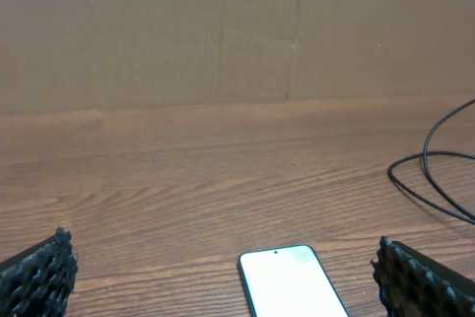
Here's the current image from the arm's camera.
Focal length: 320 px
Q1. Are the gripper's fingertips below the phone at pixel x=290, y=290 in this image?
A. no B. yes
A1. A

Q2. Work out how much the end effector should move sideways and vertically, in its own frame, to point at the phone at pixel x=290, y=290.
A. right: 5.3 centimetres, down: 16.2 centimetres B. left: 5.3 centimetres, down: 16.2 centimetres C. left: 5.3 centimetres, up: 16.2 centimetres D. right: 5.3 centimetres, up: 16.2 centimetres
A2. A

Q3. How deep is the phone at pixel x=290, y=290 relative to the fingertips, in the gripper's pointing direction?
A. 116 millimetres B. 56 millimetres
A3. A

